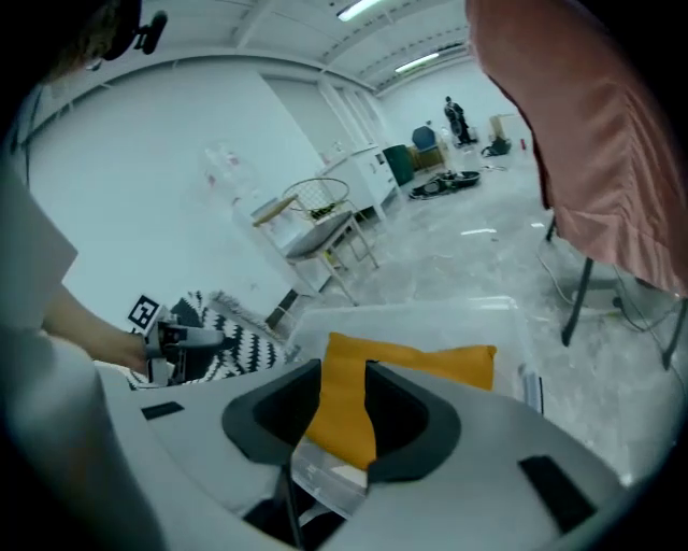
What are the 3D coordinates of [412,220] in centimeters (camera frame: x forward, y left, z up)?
(136.4, -60.7, 52.7)

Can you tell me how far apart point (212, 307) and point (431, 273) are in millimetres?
971

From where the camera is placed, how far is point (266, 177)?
1244mm

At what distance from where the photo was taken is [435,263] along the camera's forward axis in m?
0.83

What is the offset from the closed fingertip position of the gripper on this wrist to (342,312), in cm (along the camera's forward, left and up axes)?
(39.0, 0.1, -5.3)

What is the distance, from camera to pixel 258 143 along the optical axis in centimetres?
116.8

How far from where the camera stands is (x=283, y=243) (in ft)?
3.42

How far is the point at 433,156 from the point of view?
2.46 metres

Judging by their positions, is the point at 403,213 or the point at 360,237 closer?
the point at 360,237

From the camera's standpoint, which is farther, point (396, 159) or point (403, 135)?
point (403, 135)

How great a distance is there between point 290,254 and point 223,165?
2.548 feet

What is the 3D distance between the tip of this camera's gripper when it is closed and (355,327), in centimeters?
35.7

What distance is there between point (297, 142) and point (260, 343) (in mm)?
2017

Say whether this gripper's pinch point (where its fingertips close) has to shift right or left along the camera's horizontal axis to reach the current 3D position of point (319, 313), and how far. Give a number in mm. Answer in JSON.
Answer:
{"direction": "left", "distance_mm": 77}

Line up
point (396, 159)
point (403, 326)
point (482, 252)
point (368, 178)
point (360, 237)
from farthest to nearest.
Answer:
1. point (396, 159)
2. point (368, 178)
3. point (360, 237)
4. point (482, 252)
5. point (403, 326)

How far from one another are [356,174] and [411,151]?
2.25 m

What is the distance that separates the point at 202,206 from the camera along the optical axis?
88.2cm

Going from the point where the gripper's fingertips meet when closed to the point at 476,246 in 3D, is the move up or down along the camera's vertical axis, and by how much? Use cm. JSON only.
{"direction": "up", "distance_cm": 22.6}

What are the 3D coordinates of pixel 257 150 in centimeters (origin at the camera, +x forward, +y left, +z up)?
(116.7, 80.8, 118.6)

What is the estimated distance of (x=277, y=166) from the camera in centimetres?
132.7

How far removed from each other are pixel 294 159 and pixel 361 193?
2.660ft

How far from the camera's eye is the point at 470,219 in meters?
0.94

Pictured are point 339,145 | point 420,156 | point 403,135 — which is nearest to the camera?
point 339,145

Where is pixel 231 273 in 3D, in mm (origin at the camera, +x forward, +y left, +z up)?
(1042, 821, 33)

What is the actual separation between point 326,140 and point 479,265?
8.827ft

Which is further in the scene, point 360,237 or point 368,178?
point 368,178

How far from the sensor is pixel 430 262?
2.836 feet
